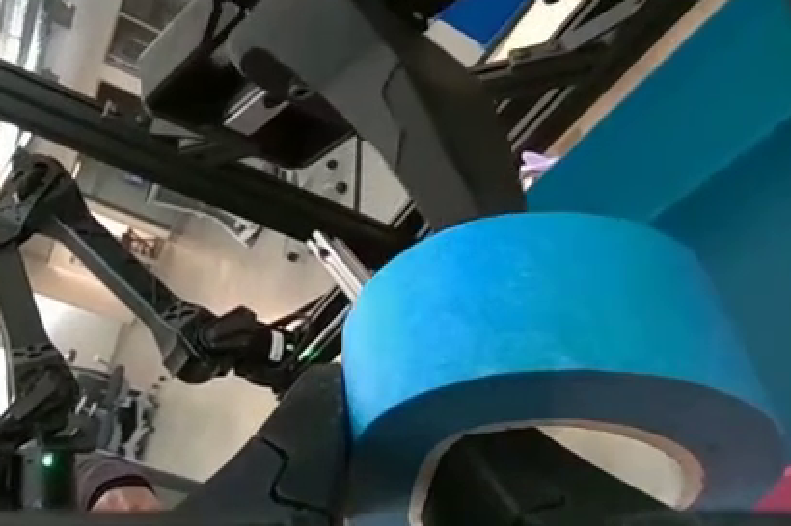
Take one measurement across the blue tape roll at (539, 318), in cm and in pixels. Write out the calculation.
Physical span ≈ 4.9 cm
Edge pixels: (349, 407), (737, 342)
Span in pixels = √((737 − 349)² + (407 − 342)²) = 393 px
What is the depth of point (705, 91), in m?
0.279
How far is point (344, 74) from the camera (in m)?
0.121
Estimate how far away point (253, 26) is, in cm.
12.4
